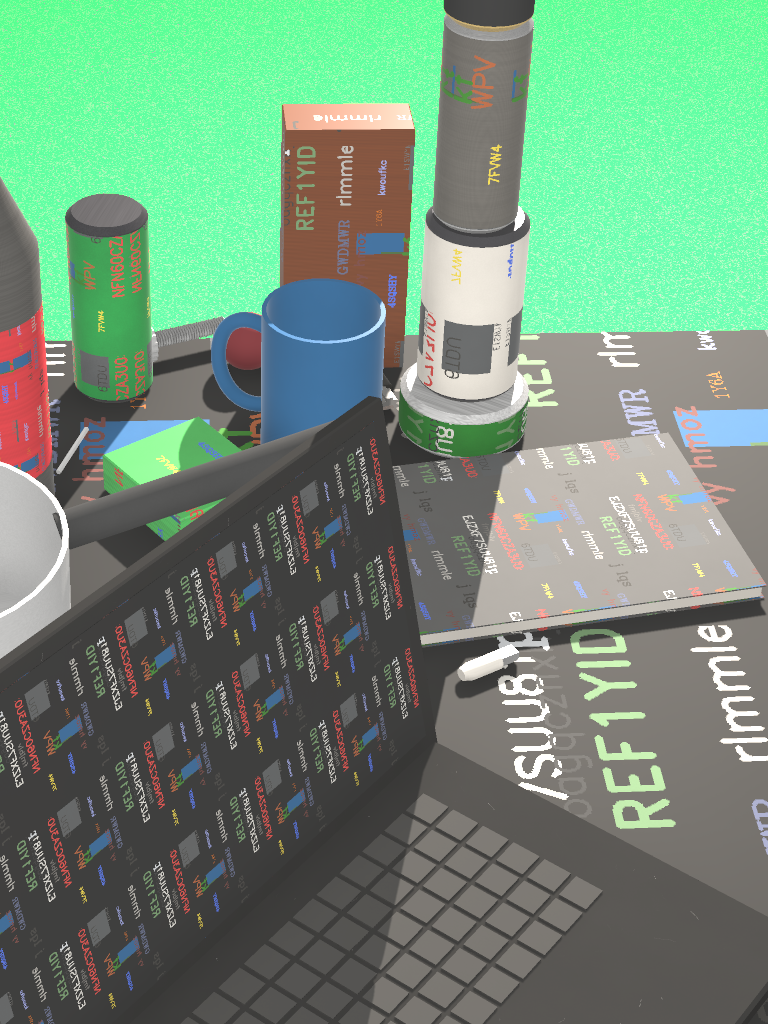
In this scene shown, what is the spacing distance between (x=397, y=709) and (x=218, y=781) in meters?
0.141

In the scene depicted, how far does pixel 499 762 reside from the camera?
1.159 meters

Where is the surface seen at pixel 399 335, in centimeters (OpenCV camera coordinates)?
(1.1, -12.1, 145.7)

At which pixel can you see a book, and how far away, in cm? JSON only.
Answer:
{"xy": [564, 539], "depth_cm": 130.5}

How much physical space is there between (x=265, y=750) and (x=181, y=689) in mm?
77

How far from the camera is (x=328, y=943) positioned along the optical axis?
103.5 cm

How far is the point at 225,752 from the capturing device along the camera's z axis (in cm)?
100.8

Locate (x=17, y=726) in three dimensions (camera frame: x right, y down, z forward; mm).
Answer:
(-154, 90, 893)

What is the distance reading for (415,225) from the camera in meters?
3.514

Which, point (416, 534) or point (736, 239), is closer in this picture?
point (416, 534)

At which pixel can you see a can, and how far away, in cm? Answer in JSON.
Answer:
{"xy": [461, 420], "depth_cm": 136.6}

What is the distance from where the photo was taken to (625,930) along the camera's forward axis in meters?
1.049

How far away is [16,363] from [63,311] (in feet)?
6.748

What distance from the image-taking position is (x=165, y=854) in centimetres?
98.7

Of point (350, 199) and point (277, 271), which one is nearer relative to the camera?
point (350, 199)

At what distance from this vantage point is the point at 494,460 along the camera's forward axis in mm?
1370

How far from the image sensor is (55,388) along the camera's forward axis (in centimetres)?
143.5

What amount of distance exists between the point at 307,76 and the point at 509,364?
268.7cm
